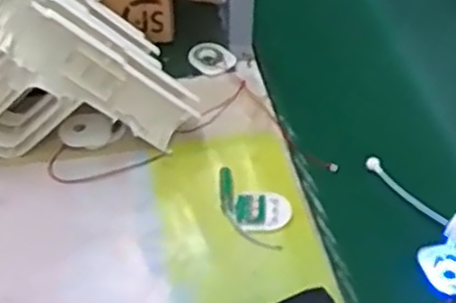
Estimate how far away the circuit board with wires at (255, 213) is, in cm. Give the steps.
Endpoints: (219, 178), (291, 218)
Actual size ≈ 8.6 cm
Apparent size = √((291 − 219)² + (218 − 178)²) = 82 px
Focal length ≈ 710 px
Distance from the camera = focal length × actual size ÷ apparent size = 710 × 8.6 ÷ 82 = 74.5 cm
